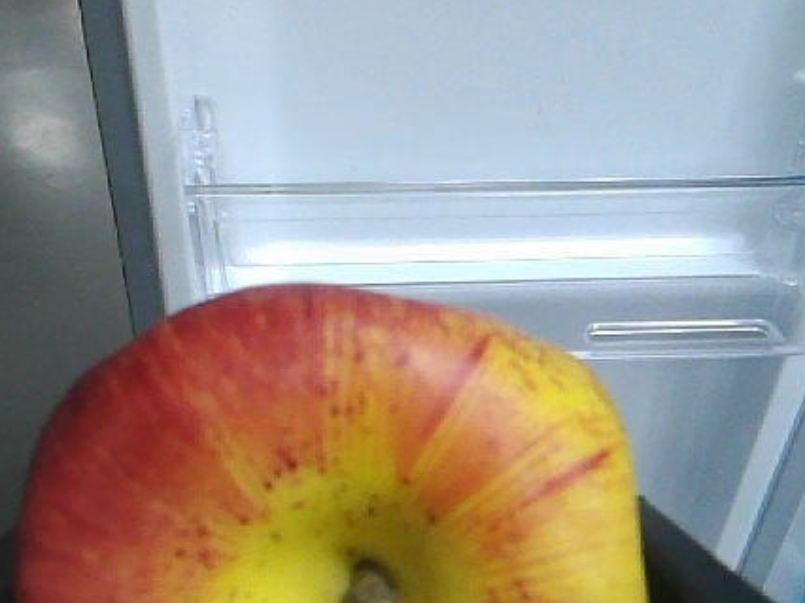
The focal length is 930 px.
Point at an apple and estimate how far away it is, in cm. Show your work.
Pixel: (331, 569)
Endpoints: (19, 546), (639, 546)
Size in the image = 639 - 19 = 620 px
Actual size ~ 6.0 cm
Distance = focal length * actual size / size in the image = 930 * 6.0 / 620 = 9.0 cm
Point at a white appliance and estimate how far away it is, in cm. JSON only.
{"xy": [647, 131], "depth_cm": 42.6}
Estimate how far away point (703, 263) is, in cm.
43.9
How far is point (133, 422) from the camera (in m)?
0.090
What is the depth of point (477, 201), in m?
0.430
